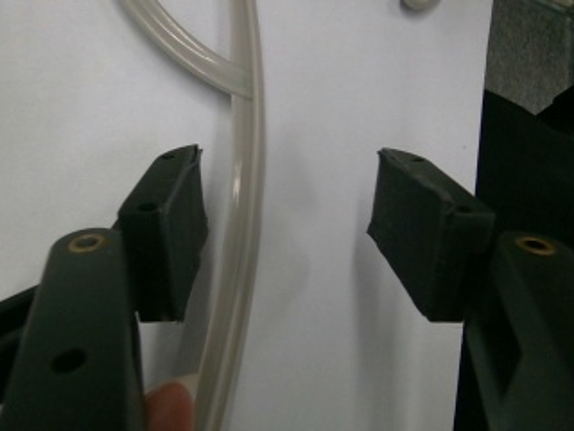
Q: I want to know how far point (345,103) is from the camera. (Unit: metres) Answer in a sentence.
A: That's 0.142 metres.
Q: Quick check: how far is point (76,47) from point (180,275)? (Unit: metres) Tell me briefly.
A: Around 0.087 metres.
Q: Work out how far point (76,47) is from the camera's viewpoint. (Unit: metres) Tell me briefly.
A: Close to 0.119 metres.
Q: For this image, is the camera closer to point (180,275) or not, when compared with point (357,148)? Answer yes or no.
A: yes
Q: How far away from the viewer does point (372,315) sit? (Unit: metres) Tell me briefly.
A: About 0.130 metres.
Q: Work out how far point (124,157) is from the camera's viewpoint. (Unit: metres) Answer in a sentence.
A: I'd estimate 0.118 metres.
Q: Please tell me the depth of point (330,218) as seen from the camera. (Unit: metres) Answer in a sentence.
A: The depth is 0.132 metres.
